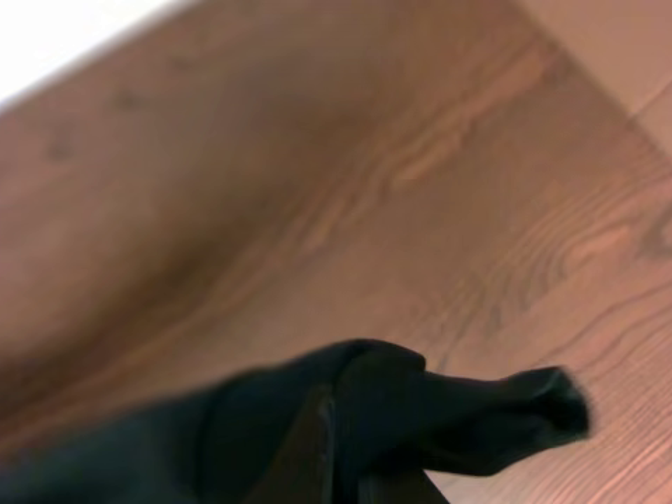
More than 20 cm between the camera and the point at (403, 248)? Write 1 for yes and 0 for no. 1
I want to know how far the point at (287, 51) is from the camera. In cm, please. approx. 53.6 cm
Tell me if the point at (527, 46) is nearer to the camera than 30 cm. Write 1 for yes and 0 for no. 0
Kindly provide the distance between the point at (403, 248) and the point at (287, 51). In cm, please. approx. 27.4 cm
If I'm looking through this camera, how far away is the point at (93, 406)? In cm, please. approx. 44.8 cm
How much distance separates the camera from the point at (87, 62)? In cm, please. approx. 52.9 cm
